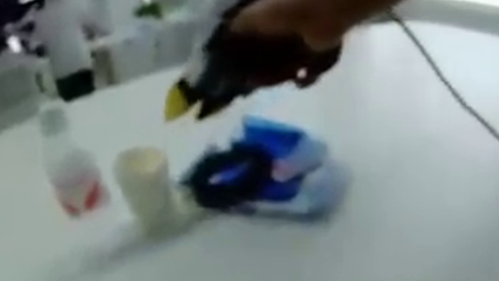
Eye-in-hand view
If someone blew on the cup from the side facing the middle of the photo, which way would it drift in the image, right or left?
Answer: left
Should the operator aim the camera further right or left to push the cup out of the frame sooner?
Answer: right
